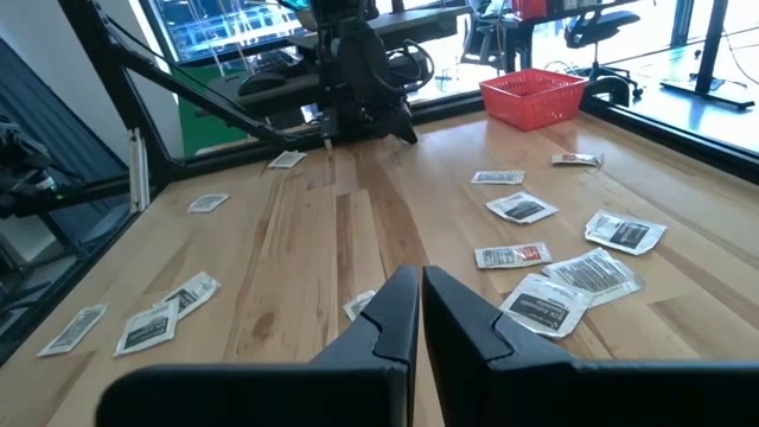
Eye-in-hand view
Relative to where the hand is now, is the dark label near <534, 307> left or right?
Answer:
Right.
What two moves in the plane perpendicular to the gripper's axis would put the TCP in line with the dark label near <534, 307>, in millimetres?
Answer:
Right by 97 mm / down by 108 mm.
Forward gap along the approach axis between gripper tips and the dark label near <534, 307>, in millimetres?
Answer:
145 mm.
